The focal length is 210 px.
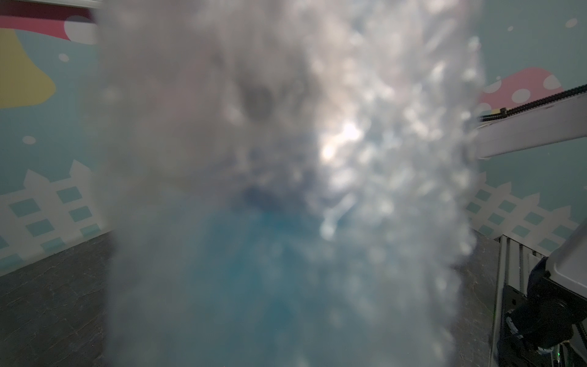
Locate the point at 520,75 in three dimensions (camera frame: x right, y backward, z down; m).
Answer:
(0.555, -0.505, -0.239)

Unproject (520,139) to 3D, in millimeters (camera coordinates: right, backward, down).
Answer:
(360, -327, -58)

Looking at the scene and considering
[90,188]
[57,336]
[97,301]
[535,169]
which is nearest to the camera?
[57,336]

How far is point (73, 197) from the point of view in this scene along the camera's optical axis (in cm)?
43.2

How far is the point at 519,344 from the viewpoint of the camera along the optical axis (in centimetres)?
38.2

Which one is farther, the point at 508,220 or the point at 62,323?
the point at 508,220

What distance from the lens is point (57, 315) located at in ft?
1.110

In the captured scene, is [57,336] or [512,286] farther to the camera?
[512,286]

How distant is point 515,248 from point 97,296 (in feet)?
3.308

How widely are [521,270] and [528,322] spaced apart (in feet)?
0.694

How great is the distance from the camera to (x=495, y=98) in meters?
0.544

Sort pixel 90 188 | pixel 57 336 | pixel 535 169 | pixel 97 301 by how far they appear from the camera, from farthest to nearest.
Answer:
1. pixel 535 169
2. pixel 90 188
3. pixel 97 301
4. pixel 57 336

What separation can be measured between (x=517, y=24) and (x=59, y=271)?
3.635 ft

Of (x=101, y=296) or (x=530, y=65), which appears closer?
(x=101, y=296)

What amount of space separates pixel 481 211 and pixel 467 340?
405 mm

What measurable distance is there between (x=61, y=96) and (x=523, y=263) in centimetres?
110.2

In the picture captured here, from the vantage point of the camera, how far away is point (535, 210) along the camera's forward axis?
0.564 meters

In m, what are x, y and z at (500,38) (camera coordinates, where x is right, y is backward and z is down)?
(0.507, -0.506, -0.324)

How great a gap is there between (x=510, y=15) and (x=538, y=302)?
58.9 centimetres

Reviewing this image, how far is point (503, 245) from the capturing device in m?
0.589

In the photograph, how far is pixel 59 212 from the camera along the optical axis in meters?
0.426

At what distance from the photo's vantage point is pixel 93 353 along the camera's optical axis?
12.10 inches

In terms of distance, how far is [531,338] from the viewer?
1.249ft
